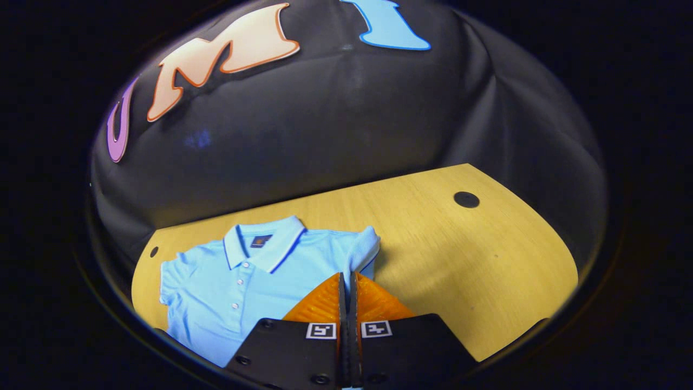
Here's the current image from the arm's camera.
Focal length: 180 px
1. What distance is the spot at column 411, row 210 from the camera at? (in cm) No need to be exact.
~30 centimetres
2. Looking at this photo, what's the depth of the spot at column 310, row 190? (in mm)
~380 millimetres
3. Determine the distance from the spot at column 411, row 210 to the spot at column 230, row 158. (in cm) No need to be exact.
~37 centimetres
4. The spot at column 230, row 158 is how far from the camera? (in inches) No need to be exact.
~11 inches
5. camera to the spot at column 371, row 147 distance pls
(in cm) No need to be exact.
~34 centimetres
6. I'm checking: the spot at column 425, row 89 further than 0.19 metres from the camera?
yes
